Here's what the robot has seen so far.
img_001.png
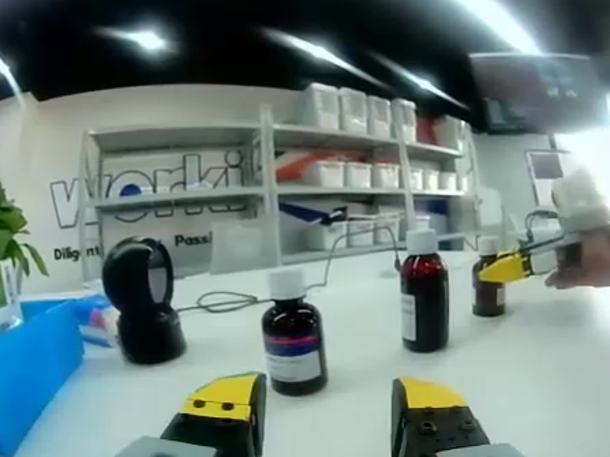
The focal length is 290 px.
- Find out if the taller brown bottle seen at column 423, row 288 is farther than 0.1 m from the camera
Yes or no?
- Yes.
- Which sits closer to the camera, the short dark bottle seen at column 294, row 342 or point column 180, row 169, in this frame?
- The short dark bottle seen at column 294, row 342.
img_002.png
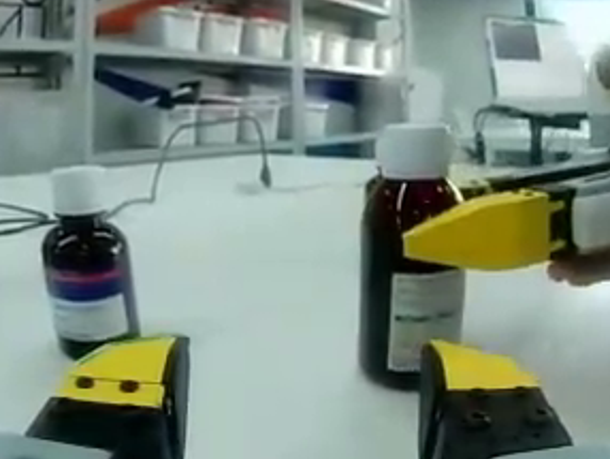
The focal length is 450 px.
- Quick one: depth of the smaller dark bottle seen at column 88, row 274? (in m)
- 0.19 m.
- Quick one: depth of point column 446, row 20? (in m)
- 2.70 m.
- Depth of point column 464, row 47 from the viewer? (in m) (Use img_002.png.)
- 2.69 m.
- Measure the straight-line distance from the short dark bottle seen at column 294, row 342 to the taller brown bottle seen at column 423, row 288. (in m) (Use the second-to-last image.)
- 0.13 m.
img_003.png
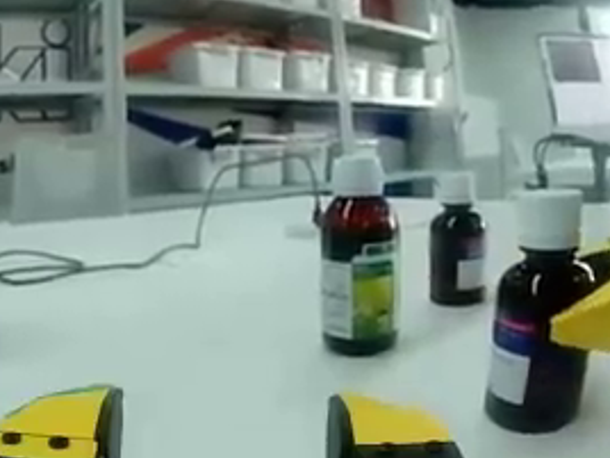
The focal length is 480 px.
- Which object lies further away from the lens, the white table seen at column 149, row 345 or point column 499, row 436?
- The white table seen at column 149, row 345.
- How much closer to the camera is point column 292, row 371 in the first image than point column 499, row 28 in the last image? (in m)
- 3.08 m.
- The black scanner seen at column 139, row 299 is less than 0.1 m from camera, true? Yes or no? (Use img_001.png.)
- No.
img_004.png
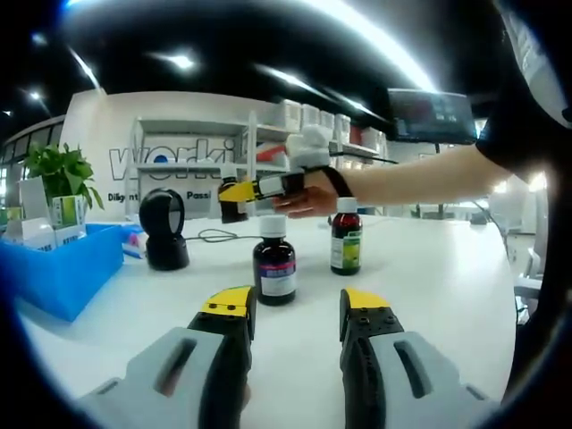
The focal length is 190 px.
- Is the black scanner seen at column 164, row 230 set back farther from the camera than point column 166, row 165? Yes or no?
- No.
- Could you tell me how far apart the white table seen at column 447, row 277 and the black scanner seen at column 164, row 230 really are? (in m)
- 0.45 m.
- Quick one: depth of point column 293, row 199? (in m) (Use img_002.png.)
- 0.63 m.
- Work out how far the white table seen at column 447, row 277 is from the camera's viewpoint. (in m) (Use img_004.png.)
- 0.20 m.
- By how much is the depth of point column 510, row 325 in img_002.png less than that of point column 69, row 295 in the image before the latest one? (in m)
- 0.16 m.
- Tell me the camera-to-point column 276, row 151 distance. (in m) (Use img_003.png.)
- 2.45 m.
